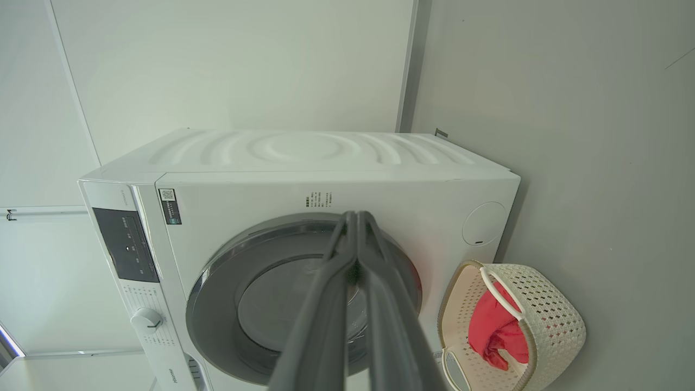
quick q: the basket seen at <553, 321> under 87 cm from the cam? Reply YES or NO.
YES
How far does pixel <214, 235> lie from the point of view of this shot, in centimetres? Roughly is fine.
Roughly 40 cm
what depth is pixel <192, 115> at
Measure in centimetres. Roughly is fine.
Roughly 88 cm
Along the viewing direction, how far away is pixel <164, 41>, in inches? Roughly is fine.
Roughly 30 in
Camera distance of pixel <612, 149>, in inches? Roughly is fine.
Roughly 14 in
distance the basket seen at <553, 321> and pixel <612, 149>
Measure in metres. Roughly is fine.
Roughly 0.26 m
